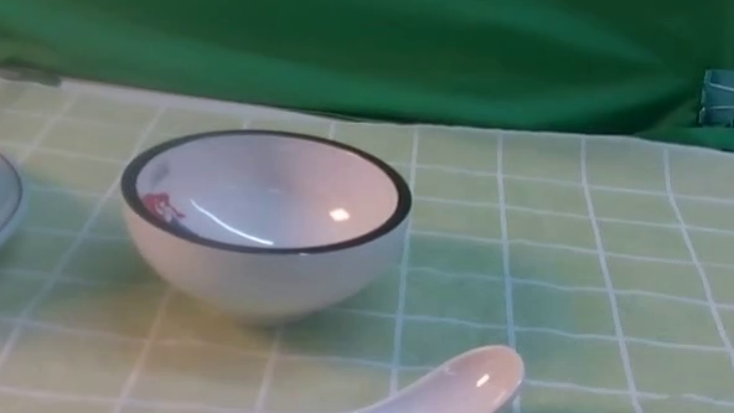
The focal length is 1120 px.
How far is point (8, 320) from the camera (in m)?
0.40
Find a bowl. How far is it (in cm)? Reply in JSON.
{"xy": [265, 211], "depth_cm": 45.6}
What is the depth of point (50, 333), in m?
0.40
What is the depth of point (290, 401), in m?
0.38
